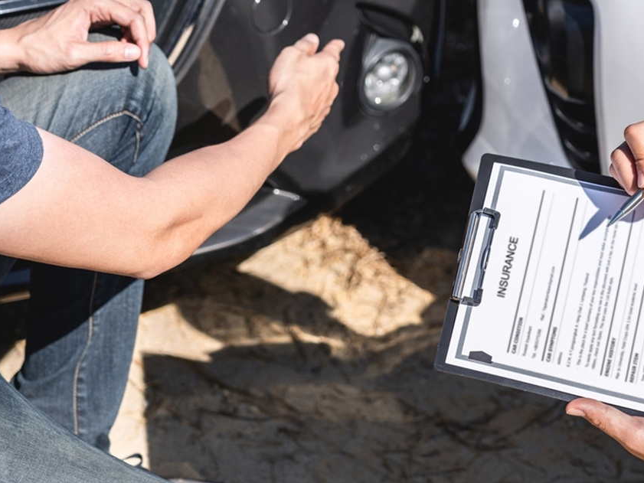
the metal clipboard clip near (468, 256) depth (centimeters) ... 97.7
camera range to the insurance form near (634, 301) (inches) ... 38.5
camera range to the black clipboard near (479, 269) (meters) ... 0.979
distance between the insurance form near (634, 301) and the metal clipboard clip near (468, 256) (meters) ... 0.151
